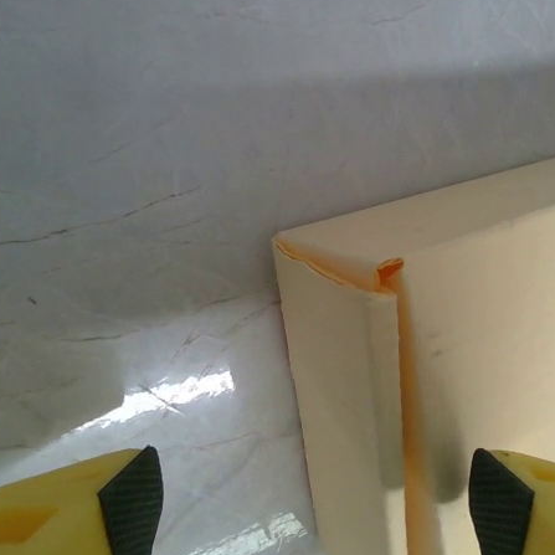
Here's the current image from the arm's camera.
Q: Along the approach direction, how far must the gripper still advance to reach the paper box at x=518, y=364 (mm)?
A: 14 mm
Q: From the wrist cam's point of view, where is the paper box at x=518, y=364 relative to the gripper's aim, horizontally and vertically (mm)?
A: 41 mm to the right and 16 mm up
